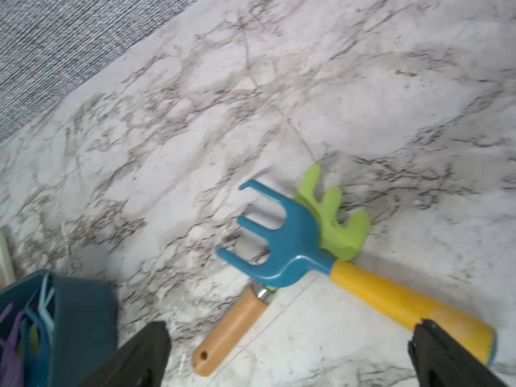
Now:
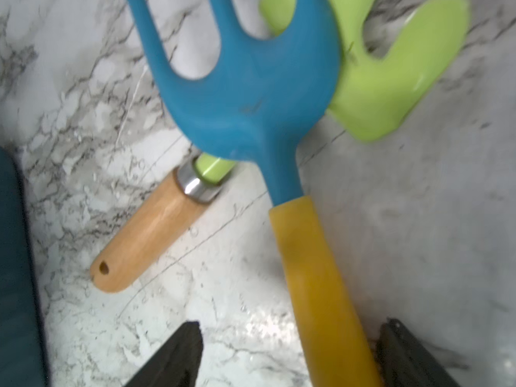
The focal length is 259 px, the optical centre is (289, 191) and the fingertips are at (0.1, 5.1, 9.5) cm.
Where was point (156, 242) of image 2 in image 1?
[239, 332]
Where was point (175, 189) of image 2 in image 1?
[253, 296]
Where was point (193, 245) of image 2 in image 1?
[255, 334]
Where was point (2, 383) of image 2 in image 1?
out of view
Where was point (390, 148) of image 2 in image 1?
[358, 263]
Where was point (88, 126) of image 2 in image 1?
[181, 265]
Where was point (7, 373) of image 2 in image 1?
out of view
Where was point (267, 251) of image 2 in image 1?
[303, 330]
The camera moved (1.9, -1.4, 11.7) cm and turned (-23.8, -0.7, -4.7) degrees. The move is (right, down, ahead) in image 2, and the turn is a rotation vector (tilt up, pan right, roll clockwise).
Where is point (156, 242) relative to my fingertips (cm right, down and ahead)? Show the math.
Same point in image 1: (239, 332)
Lens distortion: small
Corrected for the turn = (239, 332) rotated by (23.8, 0.7, 4.7) degrees = (242, 209)
Shift in x = 242 - 156 = 86 px
Pixels from centre = 242 - 289 = -47 px
Depth = (focal length * move right - pixels from centre * move ahead) / shift = (259 * 1.9 - (-47) * 11.7) / 86 = (492.1 - (-549.9)) / 86 = 1042 / 86 = 12.1 cm
Right of the camera ≈ -6.2 cm
Down from the camera ≈ 2.2 cm
From the fingertips = (right, down, depth) - fingertips = (-6.2, 2.2, 12.1) - (0.1, 5.1, 9.5) = (-6.3, -2.9, 2.6) cm
Would closing now pinch that exact spot? no
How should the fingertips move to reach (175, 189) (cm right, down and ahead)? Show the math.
Same point in image 1: (253, 296)
Lens distortion: small
Corrected for the turn = (253, 296) rotated by (23.8, 0.7, 4.7) degrees = (255, 180)
Shift in x = 255 - 175 = 80 px
Pixels from centre = 255 - 289 = -34 px
Depth = (focal length * move right - pixels from centre * move ahead) / shift = (259 * 1.9 - (-34) * 11.7) / 80 = (492.1 - (-397.8)) / 80 = 889.9 / 80 = 11.1 cm
Right of the camera = (x - centre x) * depth / focal length = (175 - 289) * 11.1 / 259 = -4.9 cm
Down from the camera = (y - centre y) * depth / focal length = (189 - 191) * 11.1 / 259 = -0.1 cm
From the fingertips = (right, down, depth) - fingertips = (-4.9, -0.1, 11.1) - (0.1, 5.1, 9.5) = (-5.0, -5.2, 1.6) cm
Would closing now pinch that exact spot? no
